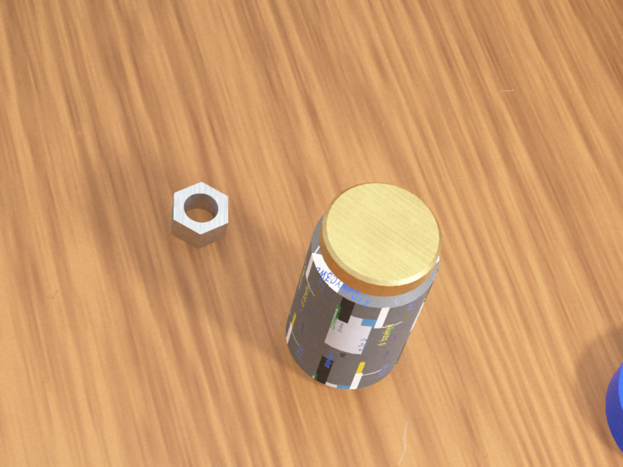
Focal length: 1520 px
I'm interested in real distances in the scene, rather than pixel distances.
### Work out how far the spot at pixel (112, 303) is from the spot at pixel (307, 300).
The distance is about 5.0 inches.

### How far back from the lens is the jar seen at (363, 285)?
I'd say 30.3 inches.

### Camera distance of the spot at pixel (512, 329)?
I'd say 35.6 inches.

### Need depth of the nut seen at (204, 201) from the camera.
I'd say 35.8 inches.

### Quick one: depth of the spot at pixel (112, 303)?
I'd estimate 34.4 inches.

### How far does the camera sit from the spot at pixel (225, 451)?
It's 32.9 inches away.

